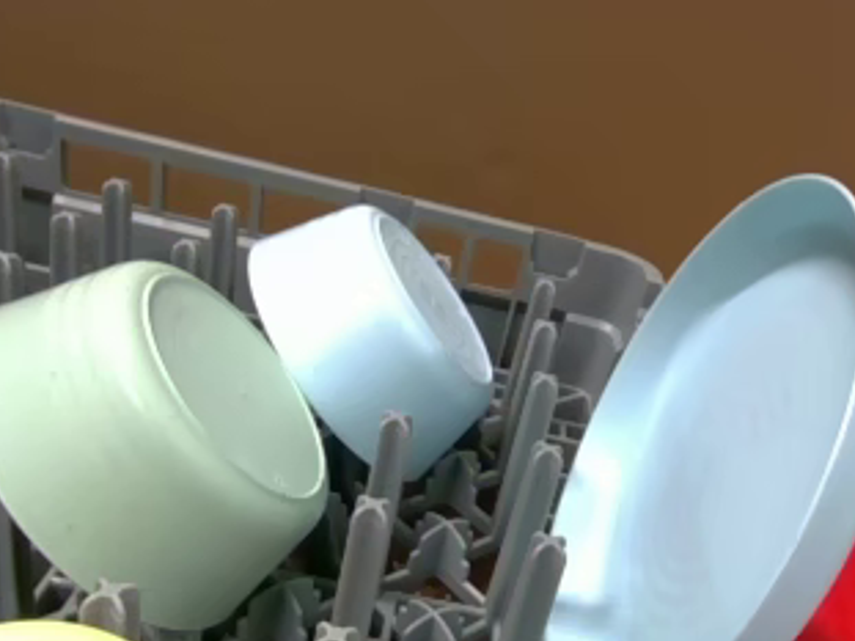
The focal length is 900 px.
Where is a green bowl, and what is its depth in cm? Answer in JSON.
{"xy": [138, 441], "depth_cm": 22.9}
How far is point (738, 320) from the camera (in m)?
0.334
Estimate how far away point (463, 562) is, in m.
0.347
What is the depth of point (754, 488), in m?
0.283
